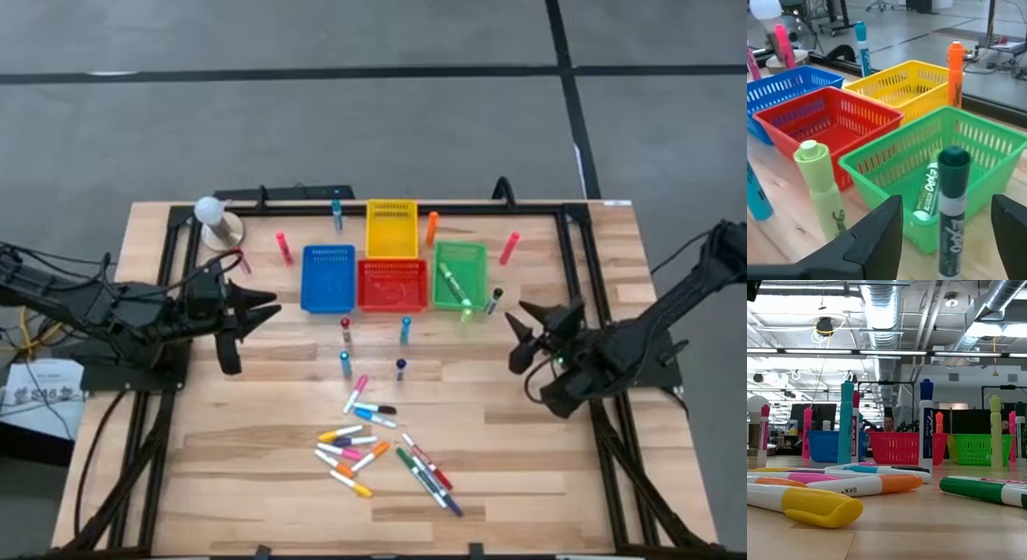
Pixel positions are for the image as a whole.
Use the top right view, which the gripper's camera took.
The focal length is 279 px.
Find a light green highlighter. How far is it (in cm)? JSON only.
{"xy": [822, 190], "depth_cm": 16.3}
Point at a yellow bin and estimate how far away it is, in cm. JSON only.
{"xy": [901, 82], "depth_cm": 46.9}
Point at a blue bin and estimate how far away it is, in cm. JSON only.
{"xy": [773, 86], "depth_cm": 44.7}
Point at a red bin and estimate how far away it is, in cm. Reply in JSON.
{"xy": [830, 116], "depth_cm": 40.5}
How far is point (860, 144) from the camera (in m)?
0.274
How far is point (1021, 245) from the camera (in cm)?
8.1
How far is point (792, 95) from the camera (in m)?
0.471
